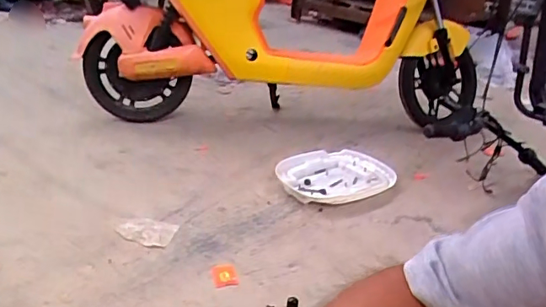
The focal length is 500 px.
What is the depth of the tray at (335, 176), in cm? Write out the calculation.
Endpoints: (277, 178), (396, 175)
Actual span: about 37.3 cm
Span in pixels = sqrt((396 - 277)^2 + (178 - 175)^2) = 119 px
Distance = focal length * actual span / span in pixels = 500 * 37.3 / 119 = 156.7 cm
